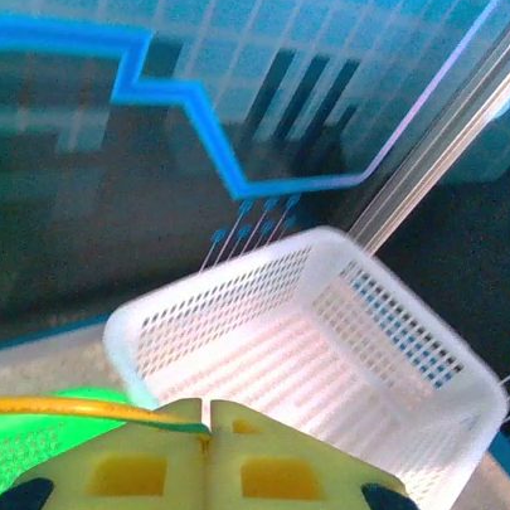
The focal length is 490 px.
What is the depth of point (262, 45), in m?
0.364
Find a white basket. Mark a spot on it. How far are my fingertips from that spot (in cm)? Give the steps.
Where the fingertips would meet: at (205, 430), depth: about 9.3 cm
White basket: at (301, 331), depth: about 58.6 cm
Forward = object depth - fingertip depth = 58.6 - 9.3 = 49.3 cm
Right of the fingertips: about 12.2 cm
Down from the fingertips: about 6.4 cm
Distance = sqrt(forward^2 + right^2 + down^2) = sqrt(49.3^2 + 12.2^2 + 6.4^2) = 51.2 cm
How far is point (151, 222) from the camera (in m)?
0.452
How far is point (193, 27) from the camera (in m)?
0.321
